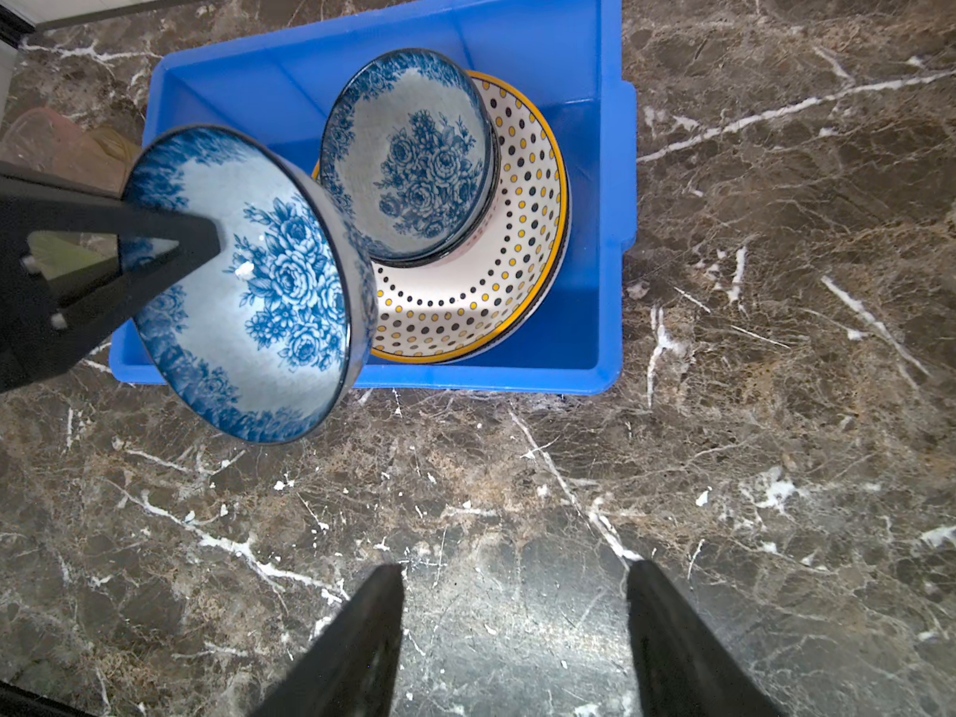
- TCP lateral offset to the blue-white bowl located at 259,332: left 13.1 centimeters
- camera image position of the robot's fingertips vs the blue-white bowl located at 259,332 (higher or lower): lower
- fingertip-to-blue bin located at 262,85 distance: 40.3 centimeters
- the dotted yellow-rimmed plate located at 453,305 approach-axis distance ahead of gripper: 22.2 centimeters
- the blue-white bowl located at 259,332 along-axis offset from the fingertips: 13.0 centimeters
